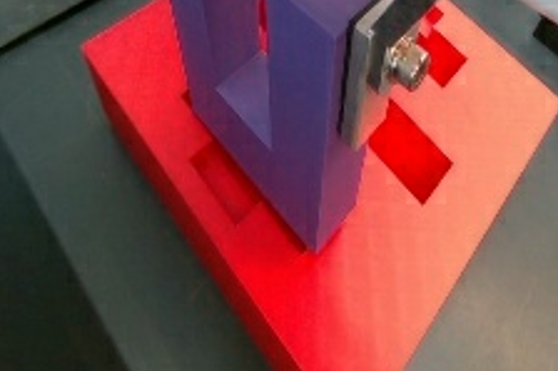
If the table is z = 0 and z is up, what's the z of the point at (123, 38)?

2.1 inches

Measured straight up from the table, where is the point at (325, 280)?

2.1 inches

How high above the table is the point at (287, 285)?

2.0 inches

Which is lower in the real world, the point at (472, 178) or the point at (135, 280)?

the point at (135, 280)

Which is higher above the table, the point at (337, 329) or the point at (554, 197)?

the point at (337, 329)

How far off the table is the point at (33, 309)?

2.0 inches

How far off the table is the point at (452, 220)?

2.1 inches

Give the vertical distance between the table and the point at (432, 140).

2.1 inches

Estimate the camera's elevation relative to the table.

9.3 inches

